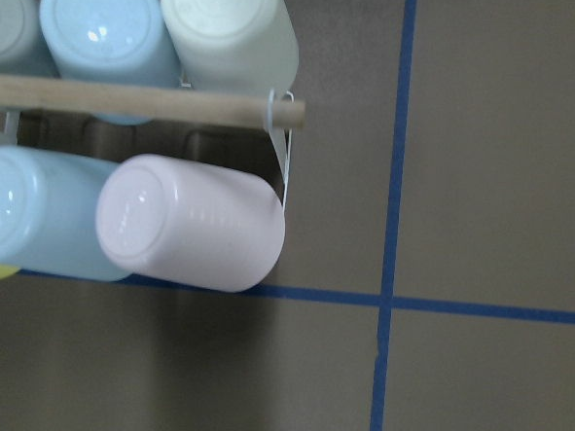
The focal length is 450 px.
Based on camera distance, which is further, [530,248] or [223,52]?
[530,248]

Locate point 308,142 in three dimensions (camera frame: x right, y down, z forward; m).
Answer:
(0.018, -0.060, 0.373)

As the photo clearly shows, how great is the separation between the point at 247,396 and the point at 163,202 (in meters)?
0.212

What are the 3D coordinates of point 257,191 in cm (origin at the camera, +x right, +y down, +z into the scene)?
(-1.7, -1.4, 25.8)

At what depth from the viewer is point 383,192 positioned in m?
0.368

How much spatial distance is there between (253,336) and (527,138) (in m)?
0.278

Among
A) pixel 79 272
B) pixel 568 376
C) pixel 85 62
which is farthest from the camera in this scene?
pixel 568 376

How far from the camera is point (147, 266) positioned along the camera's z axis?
21.2 centimetres

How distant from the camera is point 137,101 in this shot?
20.0 cm

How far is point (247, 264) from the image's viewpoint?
0.249 metres

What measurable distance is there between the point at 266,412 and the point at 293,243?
135 mm

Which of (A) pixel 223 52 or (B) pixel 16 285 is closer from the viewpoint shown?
(A) pixel 223 52

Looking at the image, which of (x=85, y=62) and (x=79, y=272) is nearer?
(x=85, y=62)

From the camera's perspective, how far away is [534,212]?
364 mm

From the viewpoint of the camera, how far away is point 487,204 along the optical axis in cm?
36.5

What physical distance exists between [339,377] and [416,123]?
0.217 m

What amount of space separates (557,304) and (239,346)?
0.849 ft

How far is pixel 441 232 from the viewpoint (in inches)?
14.34

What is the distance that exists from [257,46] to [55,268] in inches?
6.05

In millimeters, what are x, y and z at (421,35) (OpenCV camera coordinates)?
(114, -153, 380)

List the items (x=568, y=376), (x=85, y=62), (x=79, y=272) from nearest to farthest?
(x=85, y=62), (x=79, y=272), (x=568, y=376)

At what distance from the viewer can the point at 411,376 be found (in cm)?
35.5

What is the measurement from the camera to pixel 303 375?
0.357m
